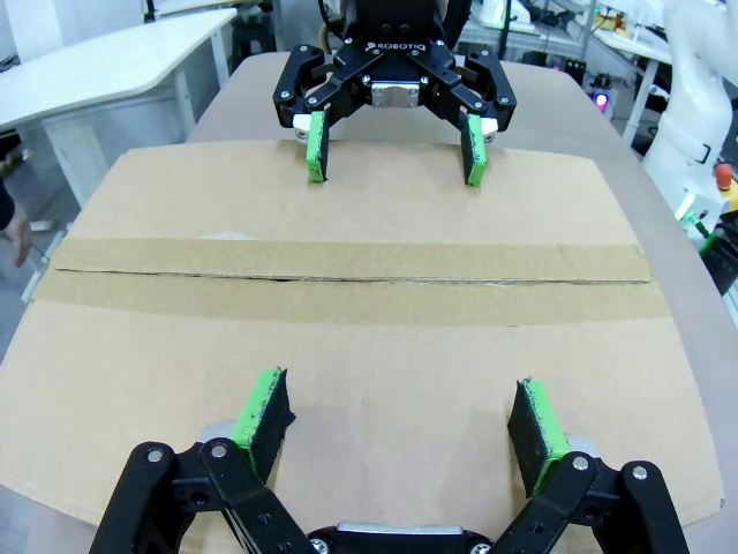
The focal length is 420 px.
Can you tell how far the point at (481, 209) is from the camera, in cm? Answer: 21.1 cm
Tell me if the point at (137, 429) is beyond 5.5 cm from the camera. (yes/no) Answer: Yes
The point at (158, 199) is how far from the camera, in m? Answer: 0.228 m
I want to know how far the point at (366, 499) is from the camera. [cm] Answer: 12.0 cm
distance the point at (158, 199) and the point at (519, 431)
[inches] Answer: 9.0 in
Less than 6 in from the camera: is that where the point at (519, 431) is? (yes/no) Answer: Yes
